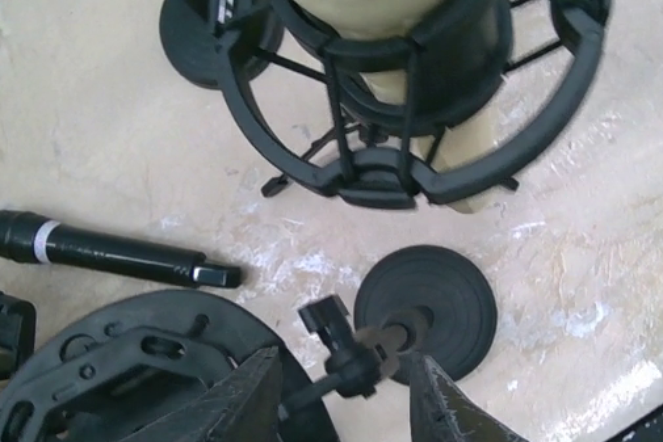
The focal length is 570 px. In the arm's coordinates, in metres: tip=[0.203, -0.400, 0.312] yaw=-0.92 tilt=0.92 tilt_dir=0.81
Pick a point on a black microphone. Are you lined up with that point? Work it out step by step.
Black microphone: pixel (17, 235)
Going straight down, the gripper lands at: (374, 350)
Offset right in the picture ≈ -0.346 m
Offset up in the picture ≈ 0.070 m
Picture right, in the arm's axes = (cos(yaw), sin(yaw)) = (cos(-0.92), sin(-0.92)) = (0.606, -0.796)
Picture up, in the arm's axes = (-sin(yaw), cos(yaw)) = (0.796, 0.606)
Move = offset right × picture right + offset up × picture up = -0.346 × (0.606, -0.796) + 0.070 × (0.796, 0.606) = (-0.154, 0.318) m
New position = tip + move = (0.203, -0.400) + (-0.154, 0.318) = (0.049, -0.082) m
Length of the move = √((-0.154)² + 0.318²) = 0.353 m
Lined up (within 0.02 m)? 0.353 ≥ 0.02, so no
